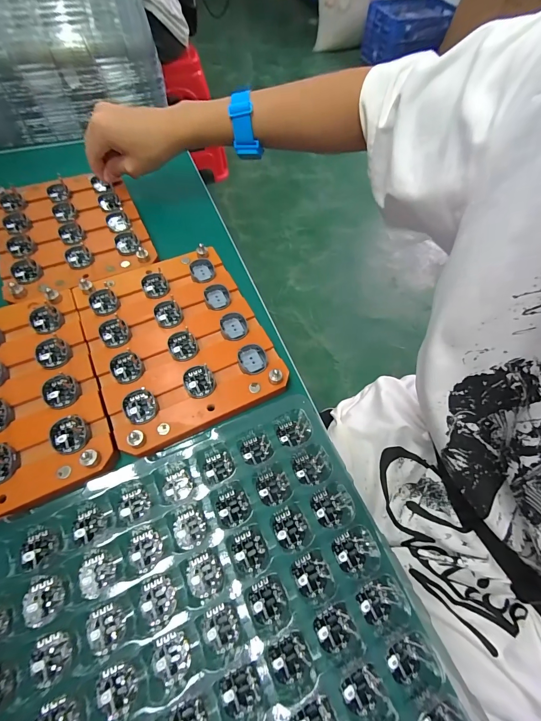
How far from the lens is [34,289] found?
1.040 feet

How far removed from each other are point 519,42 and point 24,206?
18.84 inches

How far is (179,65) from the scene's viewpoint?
123.2 cm

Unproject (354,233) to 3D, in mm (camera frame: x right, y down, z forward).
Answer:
(397, -598, 1493)

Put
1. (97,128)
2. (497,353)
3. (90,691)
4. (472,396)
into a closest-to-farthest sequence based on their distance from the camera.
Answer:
(90,691), (497,353), (472,396), (97,128)

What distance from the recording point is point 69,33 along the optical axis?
40.5 centimetres

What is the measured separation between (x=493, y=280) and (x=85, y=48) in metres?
0.550

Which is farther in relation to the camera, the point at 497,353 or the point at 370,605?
the point at 497,353

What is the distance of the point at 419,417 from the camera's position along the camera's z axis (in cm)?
36.9

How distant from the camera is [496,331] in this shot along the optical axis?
0.238 metres

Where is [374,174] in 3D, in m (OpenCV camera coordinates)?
(0.104, -0.188, 0.319)

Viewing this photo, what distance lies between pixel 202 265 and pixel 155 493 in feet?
0.740

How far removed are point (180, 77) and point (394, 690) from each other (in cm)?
173.4

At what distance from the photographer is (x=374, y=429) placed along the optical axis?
0.358m

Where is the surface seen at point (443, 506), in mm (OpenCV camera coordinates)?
(180, 152, 328)

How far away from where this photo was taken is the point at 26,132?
1.503 ft

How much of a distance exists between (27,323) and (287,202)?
145.9 cm

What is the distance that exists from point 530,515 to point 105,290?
42.3cm

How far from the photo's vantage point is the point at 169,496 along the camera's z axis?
240 millimetres

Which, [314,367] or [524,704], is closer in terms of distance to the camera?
[524,704]

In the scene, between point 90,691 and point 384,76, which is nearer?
point 90,691

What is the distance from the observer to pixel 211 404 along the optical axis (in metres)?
0.267

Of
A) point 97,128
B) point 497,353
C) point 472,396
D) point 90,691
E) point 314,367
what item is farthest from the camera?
point 314,367
